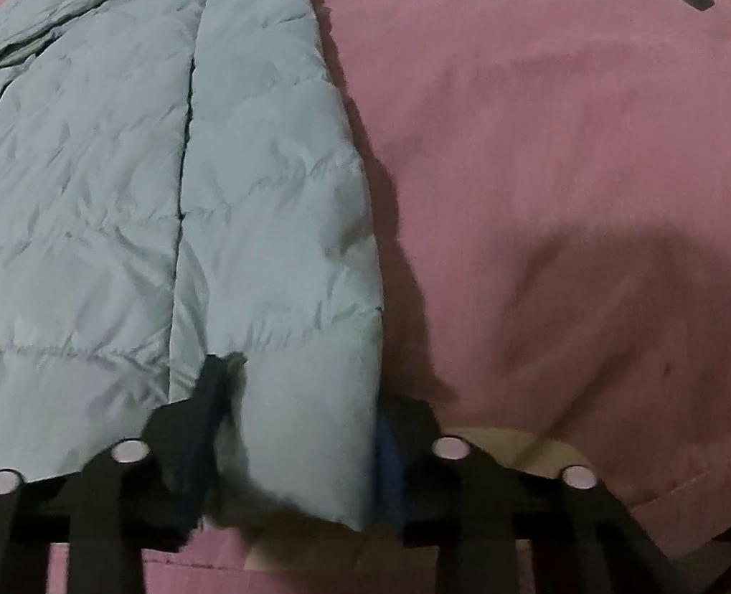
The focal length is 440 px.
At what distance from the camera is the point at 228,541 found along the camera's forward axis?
0.325 feet

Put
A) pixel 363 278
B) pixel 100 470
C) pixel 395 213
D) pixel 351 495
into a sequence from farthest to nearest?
pixel 395 213
pixel 363 278
pixel 351 495
pixel 100 470

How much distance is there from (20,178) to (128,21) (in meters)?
0.121

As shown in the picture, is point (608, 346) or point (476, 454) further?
point (608, 346)

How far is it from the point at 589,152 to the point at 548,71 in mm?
48

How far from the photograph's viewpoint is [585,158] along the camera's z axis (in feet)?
0.456

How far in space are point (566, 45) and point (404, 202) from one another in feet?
0.410

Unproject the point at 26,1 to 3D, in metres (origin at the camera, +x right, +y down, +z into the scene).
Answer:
(-0.292, -0.265, 0.232)

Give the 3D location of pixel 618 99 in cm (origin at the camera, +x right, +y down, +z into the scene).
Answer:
(11.3, -7.9, 15.0)

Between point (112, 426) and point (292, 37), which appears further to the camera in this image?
point (292, 37)

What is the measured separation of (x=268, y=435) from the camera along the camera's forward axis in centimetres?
9.8

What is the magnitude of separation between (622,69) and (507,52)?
0.058m

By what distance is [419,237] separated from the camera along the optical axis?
132 millimetres

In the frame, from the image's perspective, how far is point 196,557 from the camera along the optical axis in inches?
3.82

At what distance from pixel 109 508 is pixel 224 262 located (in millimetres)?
80

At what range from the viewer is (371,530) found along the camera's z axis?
0.099 meters

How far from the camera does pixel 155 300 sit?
120 mm

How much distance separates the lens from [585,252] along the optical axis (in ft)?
0.407

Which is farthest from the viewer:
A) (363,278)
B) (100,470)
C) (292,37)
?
(292,37)

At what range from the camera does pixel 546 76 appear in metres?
0.159

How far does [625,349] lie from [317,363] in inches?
3.46

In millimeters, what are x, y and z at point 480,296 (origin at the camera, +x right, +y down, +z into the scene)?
(33, 0, 122)

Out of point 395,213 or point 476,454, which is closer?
point 476,454
